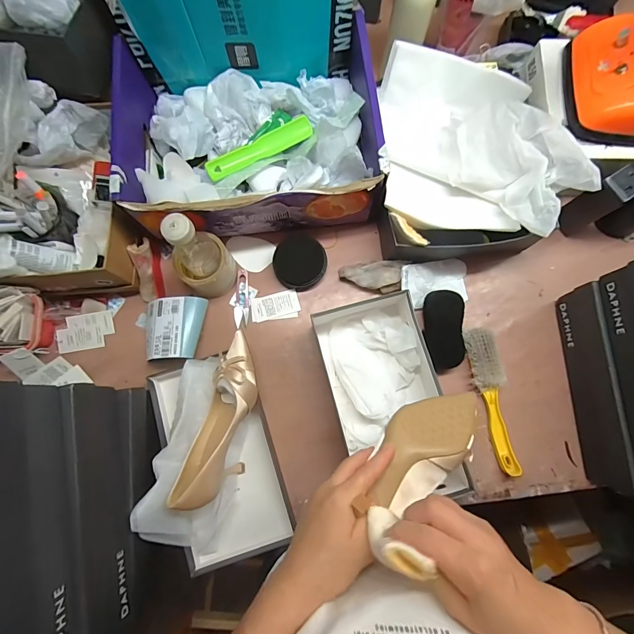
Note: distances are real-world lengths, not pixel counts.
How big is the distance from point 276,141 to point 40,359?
540 millimetres

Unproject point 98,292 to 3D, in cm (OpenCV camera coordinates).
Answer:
(-38.9, -4.3, 62.3)

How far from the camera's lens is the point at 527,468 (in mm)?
553

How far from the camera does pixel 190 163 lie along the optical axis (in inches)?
23.74

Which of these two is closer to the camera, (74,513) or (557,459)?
(74,513)

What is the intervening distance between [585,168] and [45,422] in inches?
29.95

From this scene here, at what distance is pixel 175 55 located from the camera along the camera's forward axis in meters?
0.59

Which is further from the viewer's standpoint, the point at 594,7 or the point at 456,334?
the point at 594,7

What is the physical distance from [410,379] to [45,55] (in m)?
0.76

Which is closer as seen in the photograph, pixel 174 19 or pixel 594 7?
pixel 174 19

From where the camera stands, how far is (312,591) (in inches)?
11.24

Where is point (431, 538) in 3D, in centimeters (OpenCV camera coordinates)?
(8.6, 16.7, 26.3)

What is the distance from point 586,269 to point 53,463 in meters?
0.82

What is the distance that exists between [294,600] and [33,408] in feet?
1.09

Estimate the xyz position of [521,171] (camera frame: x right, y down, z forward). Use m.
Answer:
(0.321, -0.229, 0.549)

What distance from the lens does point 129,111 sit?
0.57m

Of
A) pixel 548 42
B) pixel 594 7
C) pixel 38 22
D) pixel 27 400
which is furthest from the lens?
pixel 594 7

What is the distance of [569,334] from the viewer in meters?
0.57

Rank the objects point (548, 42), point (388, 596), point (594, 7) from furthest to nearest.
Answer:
1. point (594, 7)
2. point (548, 42)
3. point (388, 596)

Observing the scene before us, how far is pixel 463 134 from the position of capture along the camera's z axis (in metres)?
0.53

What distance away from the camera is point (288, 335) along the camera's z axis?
24.06 inches

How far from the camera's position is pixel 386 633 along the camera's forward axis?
0.840 feet

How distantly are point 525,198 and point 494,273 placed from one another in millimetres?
145
